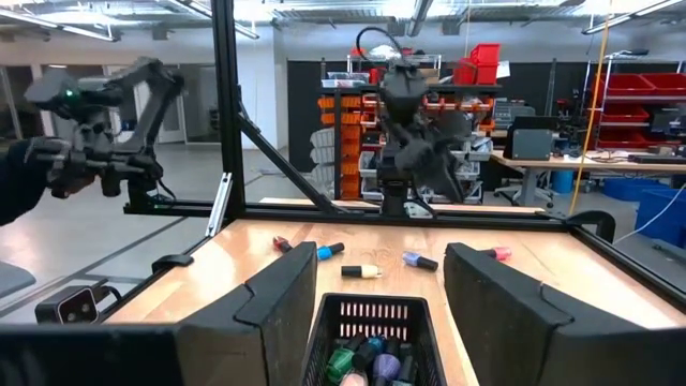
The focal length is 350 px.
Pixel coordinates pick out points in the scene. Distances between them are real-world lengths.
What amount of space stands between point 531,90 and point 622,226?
2.262 metres

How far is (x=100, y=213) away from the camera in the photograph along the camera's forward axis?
3630 mm

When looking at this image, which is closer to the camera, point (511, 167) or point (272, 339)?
point (272, 339)

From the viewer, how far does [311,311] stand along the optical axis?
0.094 meters

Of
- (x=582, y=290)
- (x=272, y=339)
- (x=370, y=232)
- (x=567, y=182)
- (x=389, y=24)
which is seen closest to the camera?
(x=272, y=339)

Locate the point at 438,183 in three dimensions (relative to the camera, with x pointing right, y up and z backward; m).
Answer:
(0.149, 0.018, -0.536)

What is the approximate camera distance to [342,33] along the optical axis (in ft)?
15.863

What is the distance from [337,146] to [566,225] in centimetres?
213.8

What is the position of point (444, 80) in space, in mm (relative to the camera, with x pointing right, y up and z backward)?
(671, 753, -2279)

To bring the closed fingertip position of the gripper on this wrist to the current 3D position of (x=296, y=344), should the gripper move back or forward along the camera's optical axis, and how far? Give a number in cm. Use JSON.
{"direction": "back", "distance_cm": 3.0}

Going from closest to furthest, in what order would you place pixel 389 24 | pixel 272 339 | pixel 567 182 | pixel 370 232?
1. pixel 272 339
2. pixel 370 232
3. pixel 567 182
4. pixel 389 24

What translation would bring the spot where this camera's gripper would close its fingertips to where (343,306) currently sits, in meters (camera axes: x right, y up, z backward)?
(-0.009, -0.105, -0.277)

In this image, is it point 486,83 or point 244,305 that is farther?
point 486,83

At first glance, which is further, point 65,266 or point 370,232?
point 65,266

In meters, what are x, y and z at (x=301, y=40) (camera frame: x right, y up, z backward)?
(-0.576, 2.193, -4.890)

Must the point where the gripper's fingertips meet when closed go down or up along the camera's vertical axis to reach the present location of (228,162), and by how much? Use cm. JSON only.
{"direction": "up", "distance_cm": 9.2}

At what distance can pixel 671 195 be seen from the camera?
273.2cm

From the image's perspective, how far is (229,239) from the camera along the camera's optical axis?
2.286ft

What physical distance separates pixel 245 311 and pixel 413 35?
17.205ft

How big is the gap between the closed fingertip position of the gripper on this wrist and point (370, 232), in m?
0.626

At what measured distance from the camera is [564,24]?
15.157 ft

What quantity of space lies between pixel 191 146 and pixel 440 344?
18.158ft

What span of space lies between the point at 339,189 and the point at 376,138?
1.636 ft

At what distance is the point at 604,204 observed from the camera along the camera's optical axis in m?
3.537

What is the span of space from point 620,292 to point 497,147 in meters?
2.003

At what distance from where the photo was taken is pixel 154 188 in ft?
2.820

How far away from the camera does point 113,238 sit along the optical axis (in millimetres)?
2995
